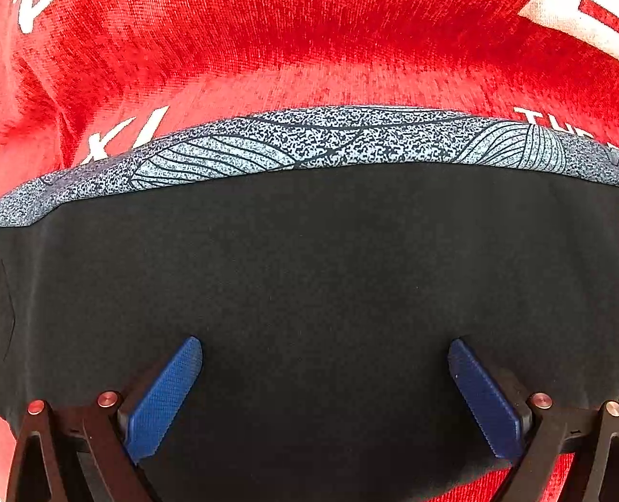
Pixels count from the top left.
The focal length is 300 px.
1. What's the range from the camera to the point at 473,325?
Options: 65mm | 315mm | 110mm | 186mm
110mm
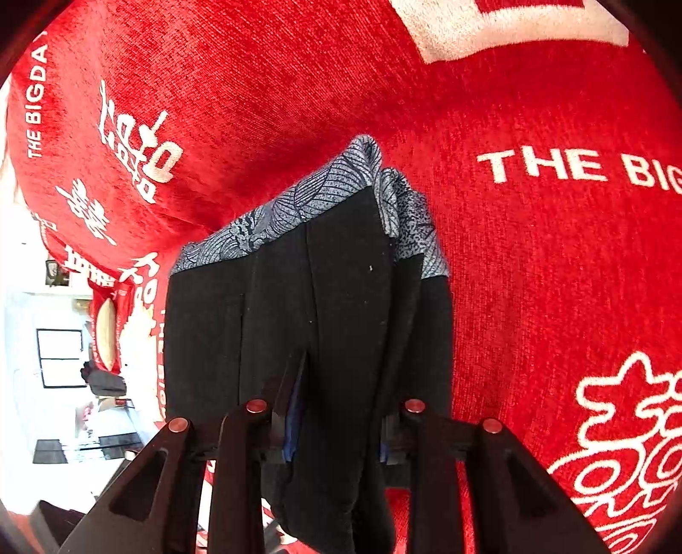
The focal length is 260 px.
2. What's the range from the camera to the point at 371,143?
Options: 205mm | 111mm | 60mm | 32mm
111mm
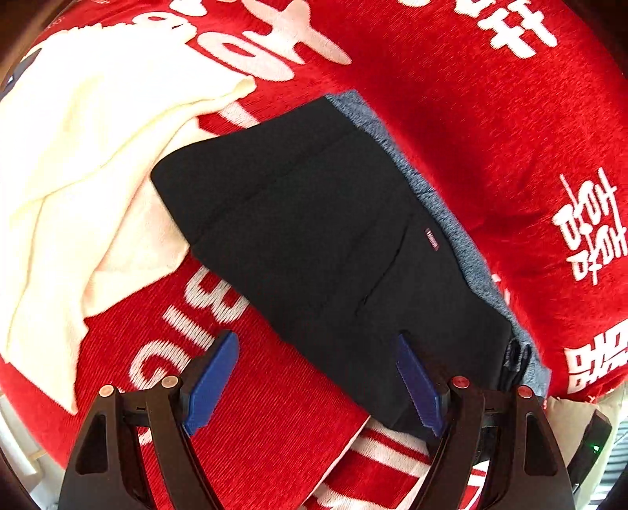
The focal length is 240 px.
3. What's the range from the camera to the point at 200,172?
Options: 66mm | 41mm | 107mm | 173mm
107mm
